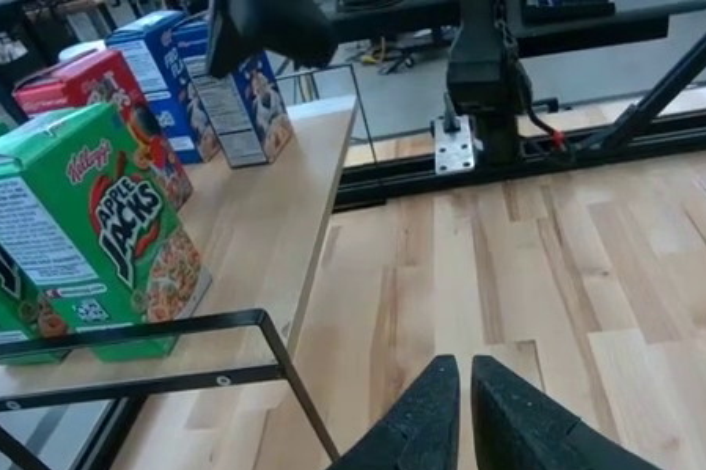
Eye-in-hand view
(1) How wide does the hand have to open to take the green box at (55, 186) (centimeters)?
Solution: 8.2 centimeters
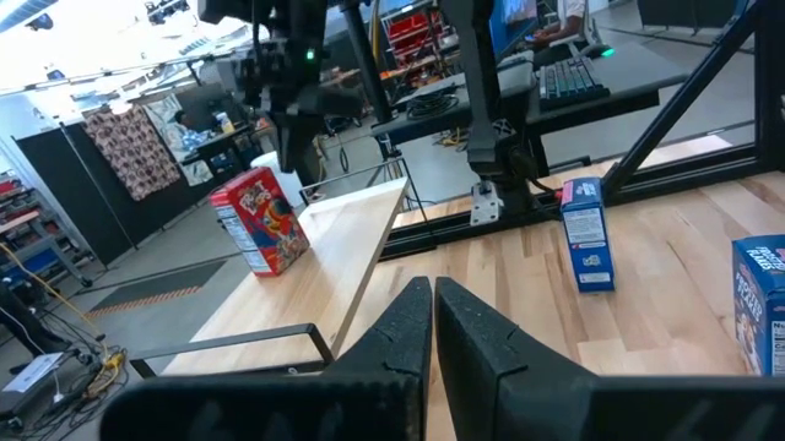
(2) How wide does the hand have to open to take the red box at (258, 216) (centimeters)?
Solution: 8.3 centimeters
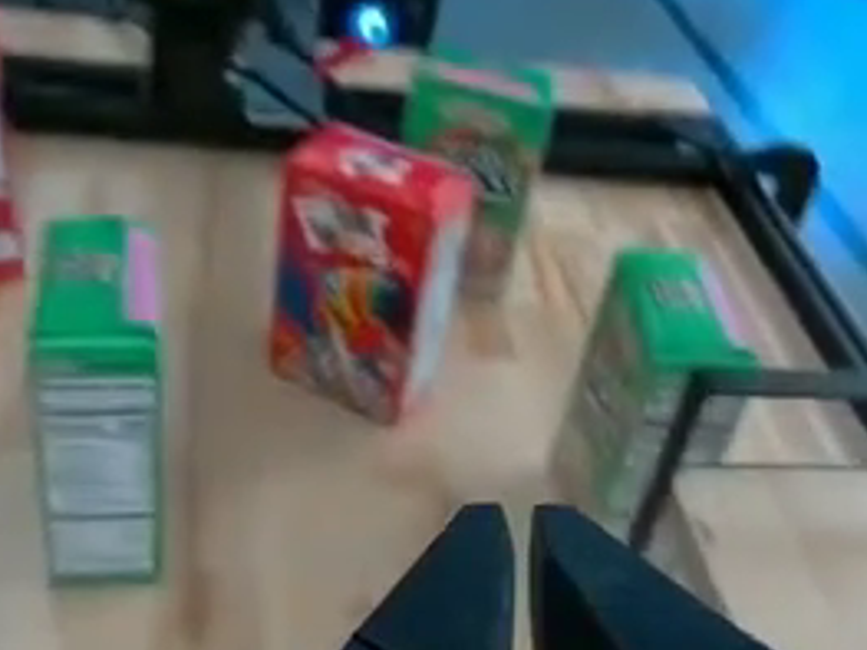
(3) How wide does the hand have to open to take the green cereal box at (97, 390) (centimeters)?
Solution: 4.1 centimeters
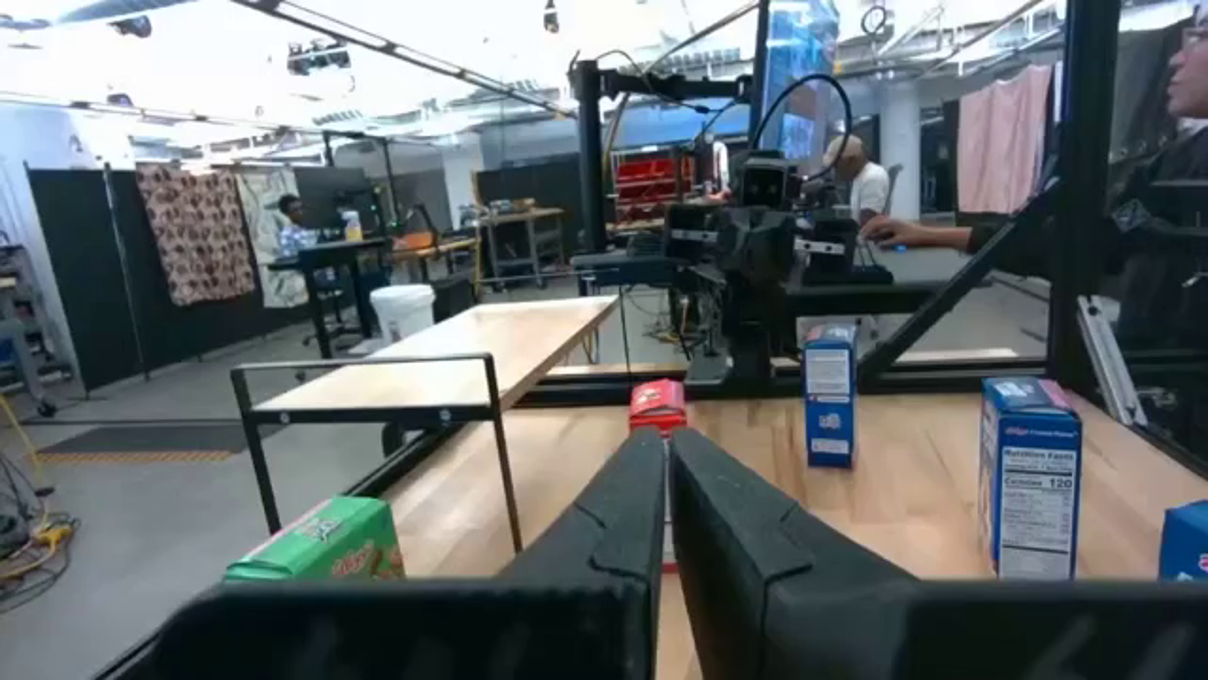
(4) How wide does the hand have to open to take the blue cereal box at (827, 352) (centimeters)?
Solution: 4.3 centimeters
